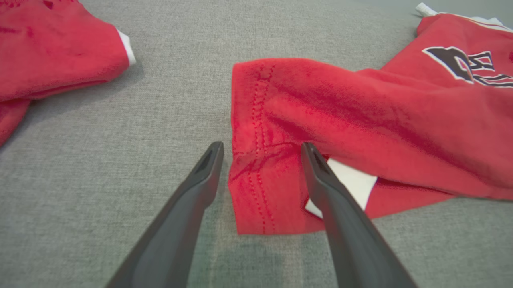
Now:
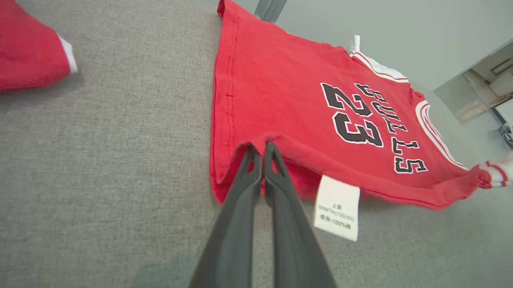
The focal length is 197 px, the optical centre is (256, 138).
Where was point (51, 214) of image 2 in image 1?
[114, 205]
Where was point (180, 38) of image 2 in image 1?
[233, 21]
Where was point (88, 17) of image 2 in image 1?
[147, 15]
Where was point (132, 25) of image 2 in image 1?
[186, 17]
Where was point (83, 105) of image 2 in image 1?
[143, 96]
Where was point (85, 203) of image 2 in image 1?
[145, 194]
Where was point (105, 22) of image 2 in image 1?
[161, 18]
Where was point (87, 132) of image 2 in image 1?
[147, 122]
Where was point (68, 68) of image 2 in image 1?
[127, 59]
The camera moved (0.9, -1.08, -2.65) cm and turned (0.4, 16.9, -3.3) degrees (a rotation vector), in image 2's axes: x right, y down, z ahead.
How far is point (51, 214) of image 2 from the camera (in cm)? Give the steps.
Match in image 1: (114, 205)
Lens distortion: too large to triangulate
Estimated depth ~ 10.1 cm
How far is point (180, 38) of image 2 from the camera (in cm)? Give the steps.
Match in image 1: (233, 21)
Lens distortion: small
With the camera's turn undone = (233, 21) rotated by (-0.4, -16.9, 3.3) degrees = (178, 11)
Parallax in y = 11 - 38 = -27 px
Pixels from centre = 11 - 138 = -127 px
Depth = (focal length * move down - pixels from centre * move ahead) / parallax = (197 * (-1.08) - (-127) * (-2.65)) / (-27) = (-212.76 - 336.55) / (-27) = -549.31 / (-27) = 20.3 cm
